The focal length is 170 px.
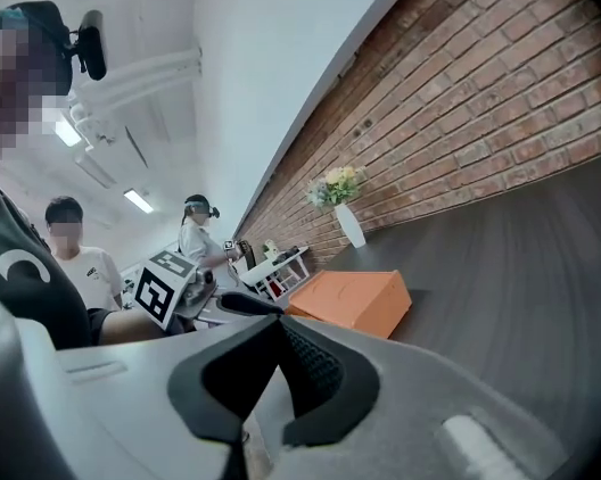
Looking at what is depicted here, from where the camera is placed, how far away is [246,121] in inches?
40.00

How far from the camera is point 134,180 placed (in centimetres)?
213.5

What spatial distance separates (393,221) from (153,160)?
3.391 metres

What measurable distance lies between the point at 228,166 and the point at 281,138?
1146 mm

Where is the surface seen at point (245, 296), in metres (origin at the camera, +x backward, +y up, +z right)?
(-0.242, -0.085, -0.081)

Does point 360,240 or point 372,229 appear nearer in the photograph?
point 360,240

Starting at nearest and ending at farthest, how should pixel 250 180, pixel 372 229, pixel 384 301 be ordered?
pixel 384 301 → pixel 372 229 → pixel 250 180

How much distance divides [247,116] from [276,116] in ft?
1.121

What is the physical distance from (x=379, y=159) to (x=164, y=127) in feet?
8.956

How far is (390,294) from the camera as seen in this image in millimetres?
272

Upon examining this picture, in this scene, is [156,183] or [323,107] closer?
[323,107]

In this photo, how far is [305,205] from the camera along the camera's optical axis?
4.026ft

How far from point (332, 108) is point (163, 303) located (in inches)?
35.43

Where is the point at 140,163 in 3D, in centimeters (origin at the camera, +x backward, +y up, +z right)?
(-190.0, 122.1, -249.5)

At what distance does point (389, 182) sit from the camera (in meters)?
0.675

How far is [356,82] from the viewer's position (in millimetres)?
523

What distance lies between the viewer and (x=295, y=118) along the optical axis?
0.712 m

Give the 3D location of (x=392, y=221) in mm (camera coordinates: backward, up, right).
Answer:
(-761, 84, 426)

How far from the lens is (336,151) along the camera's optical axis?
0.794 meters

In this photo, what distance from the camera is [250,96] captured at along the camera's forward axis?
0.832 meters

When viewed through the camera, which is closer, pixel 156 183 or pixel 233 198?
pixel 233 198

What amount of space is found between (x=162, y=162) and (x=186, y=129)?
820 mm

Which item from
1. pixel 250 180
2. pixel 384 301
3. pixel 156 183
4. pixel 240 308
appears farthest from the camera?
pixel 156 183
